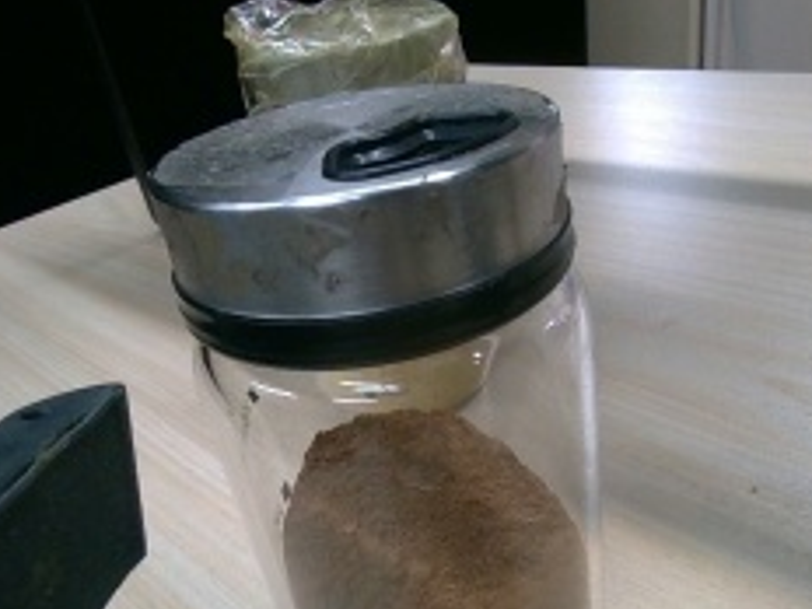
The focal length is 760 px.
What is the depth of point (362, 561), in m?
0.107
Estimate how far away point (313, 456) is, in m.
0.099
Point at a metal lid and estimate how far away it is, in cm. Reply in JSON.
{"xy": [362, 211], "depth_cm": 8.0}
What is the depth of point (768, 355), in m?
0.229
